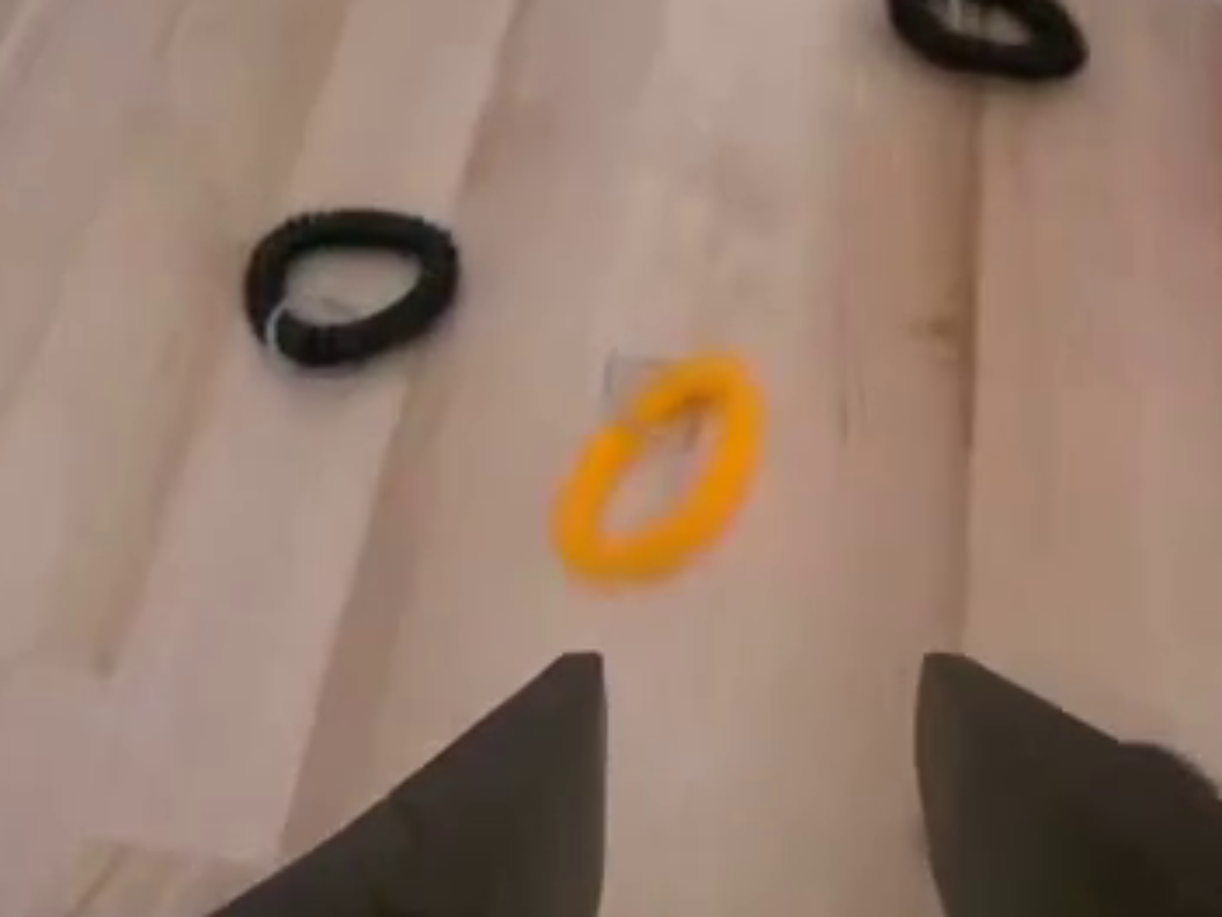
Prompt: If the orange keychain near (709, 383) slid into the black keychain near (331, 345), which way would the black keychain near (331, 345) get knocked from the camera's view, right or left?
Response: left

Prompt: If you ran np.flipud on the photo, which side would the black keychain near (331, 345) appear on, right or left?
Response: left

